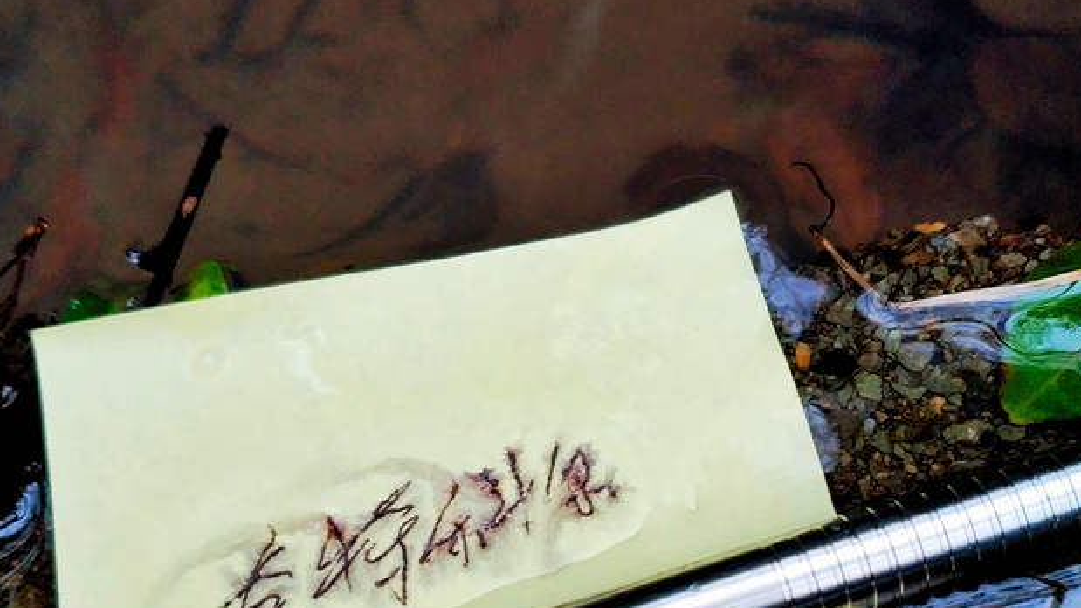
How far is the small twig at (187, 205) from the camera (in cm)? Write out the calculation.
Opposite edges: (213, 124), (144, 307)
Physical size ≈ 2.1 cm
Apparent size = √((213 - 144)² + (307 - 124)²) = 196 px
Focal length ≈ 1650 px
Depth = focal length · physical size / apparent size = 1650 · 2.1 / 196 = 17.7 cm
